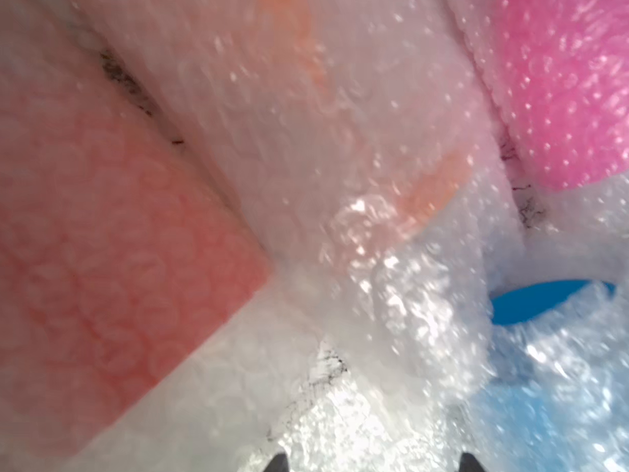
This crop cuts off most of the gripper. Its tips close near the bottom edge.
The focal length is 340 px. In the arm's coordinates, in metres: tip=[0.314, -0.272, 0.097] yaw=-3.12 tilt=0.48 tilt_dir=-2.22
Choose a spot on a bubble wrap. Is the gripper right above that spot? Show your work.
Bubble wrap: at (608, 51)
Spot straight below the gripper: (314, 365)
Offset right in the picture ≈ 0.098 m
Offset up in the picture ≈ 0.124 m
Picture right, in the arm's axes = (cos(yaw), sin(yaw)) = (cos(-3.12), sin(-3.12)) = (-1.000, -0.022)
Picture up, in the arm's axes = (-sin(yaw), cos(yaw)) = (0.022, -1.000)
Move = offset right × picture right + offset up × picture up = 0.098 × (-1.000, -0.022) + 0.124 × (0.022, -1.000) = (-0.095, -0.126) m
Goal = tip + move = (0.314, -0.272) + (-0.095, -0.126) = (0.219, -0.398) m
Distance to move = √((-0.095)² + (-0.126)²) = 0.158 m
Lined up (within 0.02 m)? 0.158 ≥ 0.02, so no
